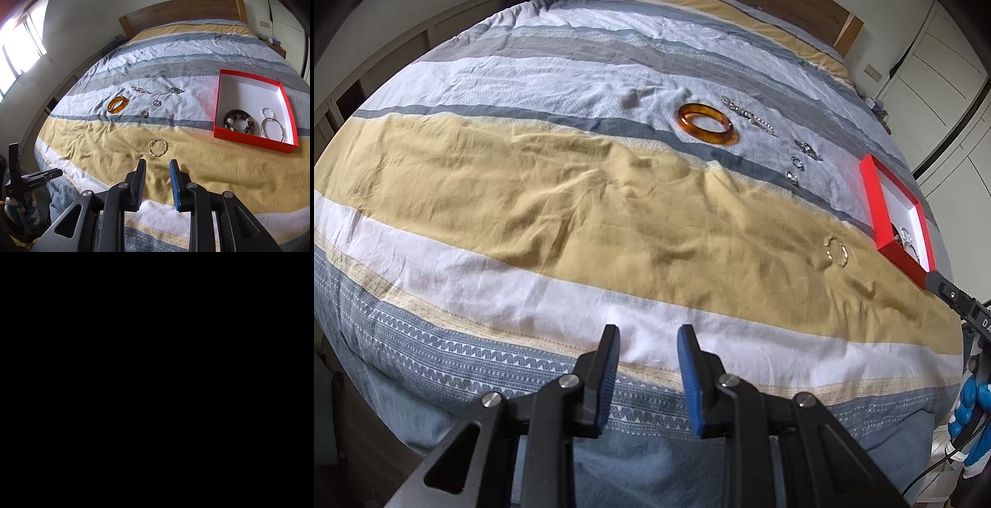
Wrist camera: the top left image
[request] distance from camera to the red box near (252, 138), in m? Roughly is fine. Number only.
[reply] 0.17
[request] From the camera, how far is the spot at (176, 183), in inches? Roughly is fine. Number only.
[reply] 3
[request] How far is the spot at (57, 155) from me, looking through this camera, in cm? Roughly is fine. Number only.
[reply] 35
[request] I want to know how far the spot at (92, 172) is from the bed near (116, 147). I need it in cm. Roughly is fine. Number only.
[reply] 9
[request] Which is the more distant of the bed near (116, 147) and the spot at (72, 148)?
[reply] spot at (72, 148)
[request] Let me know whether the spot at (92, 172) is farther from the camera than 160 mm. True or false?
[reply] True.
